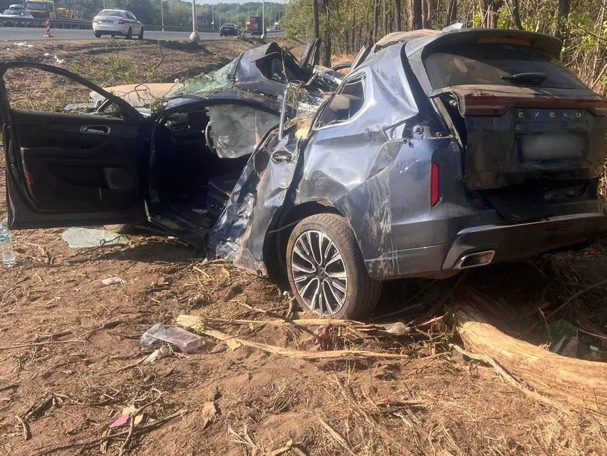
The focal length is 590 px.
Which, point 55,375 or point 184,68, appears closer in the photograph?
point 55,375

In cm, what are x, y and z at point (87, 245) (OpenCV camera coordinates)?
(-222, 18, 635)

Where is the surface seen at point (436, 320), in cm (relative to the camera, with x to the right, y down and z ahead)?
(89, 62, 392)

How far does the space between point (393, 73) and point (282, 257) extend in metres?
1.72

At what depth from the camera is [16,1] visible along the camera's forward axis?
2533 inches

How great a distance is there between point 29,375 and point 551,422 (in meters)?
2.99

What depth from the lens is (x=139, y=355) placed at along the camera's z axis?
3971 mm

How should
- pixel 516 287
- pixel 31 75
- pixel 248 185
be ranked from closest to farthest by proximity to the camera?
pixel 516 287 → pixel 248 185 → pixel 31 75

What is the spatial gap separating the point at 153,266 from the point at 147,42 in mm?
21753

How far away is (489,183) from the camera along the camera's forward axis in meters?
3.32

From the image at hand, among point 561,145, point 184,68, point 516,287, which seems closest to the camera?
point 561,145

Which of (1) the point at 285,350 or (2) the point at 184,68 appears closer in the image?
(1) the point at 285,350

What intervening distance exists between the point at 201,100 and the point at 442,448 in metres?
4.31

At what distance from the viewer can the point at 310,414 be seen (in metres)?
3.14

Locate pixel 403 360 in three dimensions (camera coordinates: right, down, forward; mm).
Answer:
(628, 828, 3675)

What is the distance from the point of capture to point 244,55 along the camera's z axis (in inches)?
375

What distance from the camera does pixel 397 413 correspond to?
3.12 m

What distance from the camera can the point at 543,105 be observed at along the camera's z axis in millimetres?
3430

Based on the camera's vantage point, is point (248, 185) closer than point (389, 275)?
No

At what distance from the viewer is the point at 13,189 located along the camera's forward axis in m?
5.45

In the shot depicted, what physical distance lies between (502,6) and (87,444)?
6579mm

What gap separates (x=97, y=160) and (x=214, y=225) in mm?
1287

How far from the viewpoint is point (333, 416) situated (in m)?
3.11
